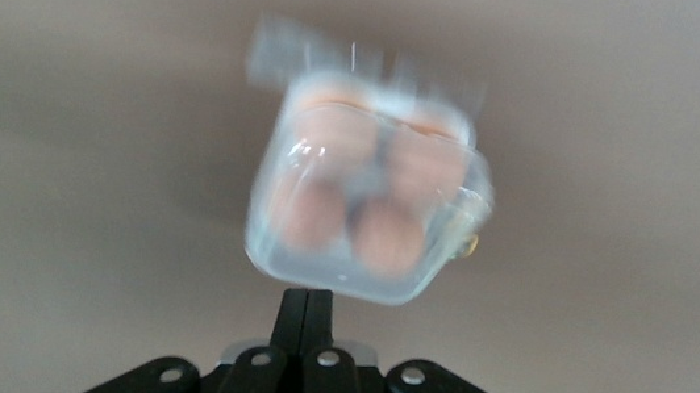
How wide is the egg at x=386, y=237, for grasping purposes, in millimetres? About 40 mm
